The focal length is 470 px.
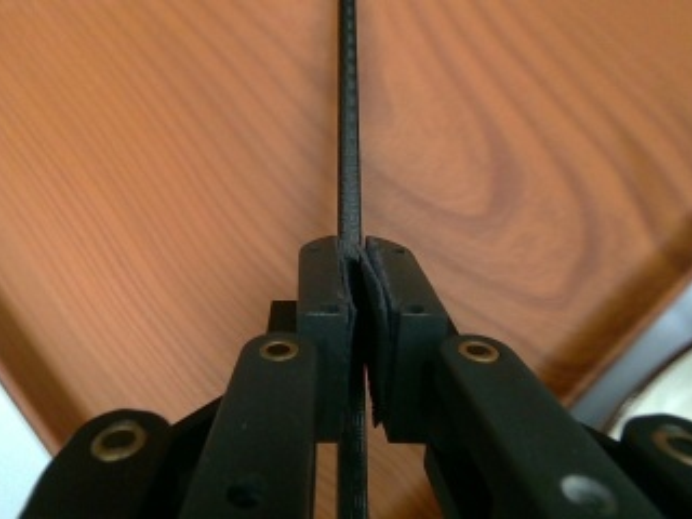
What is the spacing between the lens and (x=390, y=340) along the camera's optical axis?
3.13 inches

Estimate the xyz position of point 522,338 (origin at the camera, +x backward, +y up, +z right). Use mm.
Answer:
(-132, -22, 48)

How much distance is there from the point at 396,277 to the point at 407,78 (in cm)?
8.0

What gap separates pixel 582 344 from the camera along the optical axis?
0.134 metres

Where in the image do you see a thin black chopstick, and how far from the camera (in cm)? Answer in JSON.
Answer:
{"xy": [347, 130], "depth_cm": 11.6}

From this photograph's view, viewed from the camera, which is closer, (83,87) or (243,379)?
(243,379)

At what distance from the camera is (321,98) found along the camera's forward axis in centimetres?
13.8

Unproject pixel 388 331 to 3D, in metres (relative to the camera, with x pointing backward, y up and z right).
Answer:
(-0.080, -0.012, 0.007)

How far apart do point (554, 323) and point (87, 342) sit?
0.410ft

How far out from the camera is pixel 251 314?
12.2 centimetres

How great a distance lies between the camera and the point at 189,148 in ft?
0.423

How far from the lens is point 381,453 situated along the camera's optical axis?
120 millimetres

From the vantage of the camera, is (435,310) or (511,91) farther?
(511,91)

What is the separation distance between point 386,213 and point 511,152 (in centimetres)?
4.3

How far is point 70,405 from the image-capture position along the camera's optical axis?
0.111 m

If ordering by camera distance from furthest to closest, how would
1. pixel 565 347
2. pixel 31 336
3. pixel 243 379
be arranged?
pixel 565 347
pixel 31 336
pixel 243 379

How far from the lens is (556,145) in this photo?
0.479 feet

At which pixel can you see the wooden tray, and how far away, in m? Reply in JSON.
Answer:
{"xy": [122, 163], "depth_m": 0.125}

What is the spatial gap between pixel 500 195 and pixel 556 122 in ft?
0.103
